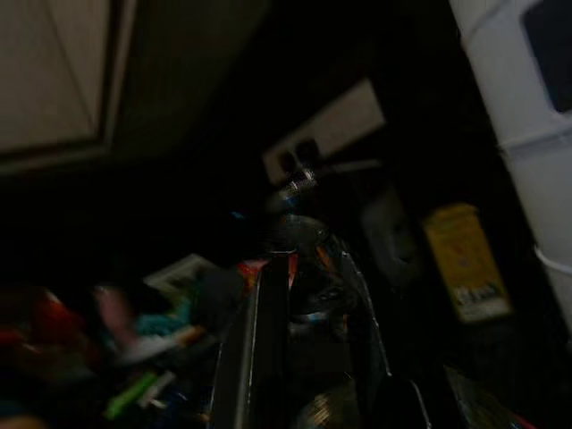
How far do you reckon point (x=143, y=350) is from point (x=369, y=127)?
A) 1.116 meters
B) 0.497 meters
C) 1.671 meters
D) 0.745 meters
D

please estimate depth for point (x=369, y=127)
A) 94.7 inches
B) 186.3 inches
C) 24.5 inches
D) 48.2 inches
C

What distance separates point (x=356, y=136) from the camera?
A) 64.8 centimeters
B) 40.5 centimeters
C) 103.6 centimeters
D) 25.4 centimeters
A

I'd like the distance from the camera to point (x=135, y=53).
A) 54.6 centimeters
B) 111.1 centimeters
A

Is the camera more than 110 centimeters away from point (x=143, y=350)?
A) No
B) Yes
A

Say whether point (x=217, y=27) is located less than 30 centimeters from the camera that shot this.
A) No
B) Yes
A

